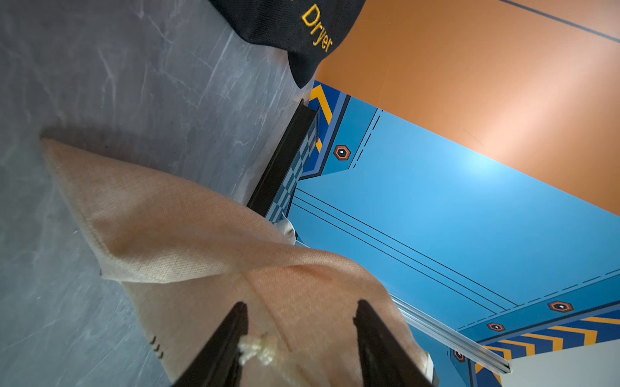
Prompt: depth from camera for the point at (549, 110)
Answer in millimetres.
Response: Estimated at 369 mm.

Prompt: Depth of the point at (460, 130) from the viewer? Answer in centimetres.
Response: Looks like 43.8 cm.

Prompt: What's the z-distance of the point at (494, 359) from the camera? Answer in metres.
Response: About 0.778 m.

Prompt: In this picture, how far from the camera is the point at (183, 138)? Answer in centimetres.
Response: Depth: 18.2 cm.

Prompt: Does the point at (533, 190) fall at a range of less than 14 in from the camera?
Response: No

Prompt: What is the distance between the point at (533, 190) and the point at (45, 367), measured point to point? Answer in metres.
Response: approx 0.731 m

